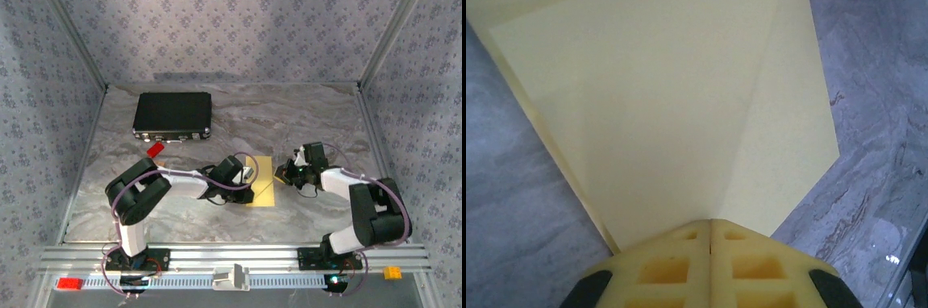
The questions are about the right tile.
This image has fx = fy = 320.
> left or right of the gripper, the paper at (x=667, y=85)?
Left.
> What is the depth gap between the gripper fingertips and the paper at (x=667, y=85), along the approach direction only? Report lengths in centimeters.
0.7 cm.
